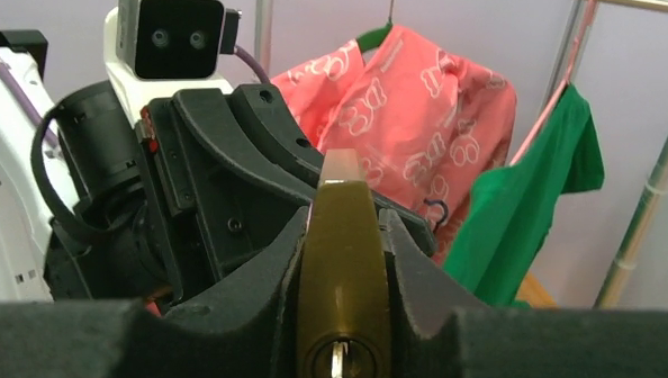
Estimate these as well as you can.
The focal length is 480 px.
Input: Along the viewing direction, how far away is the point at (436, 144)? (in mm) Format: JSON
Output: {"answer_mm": 569}
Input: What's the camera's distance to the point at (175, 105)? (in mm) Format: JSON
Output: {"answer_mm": 201}
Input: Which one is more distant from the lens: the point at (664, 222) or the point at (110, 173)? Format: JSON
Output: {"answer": "point at (664, 222)"}
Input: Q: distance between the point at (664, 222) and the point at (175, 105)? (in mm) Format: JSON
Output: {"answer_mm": 708}
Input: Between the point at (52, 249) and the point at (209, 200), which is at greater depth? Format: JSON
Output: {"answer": "point at (52, 249)"}
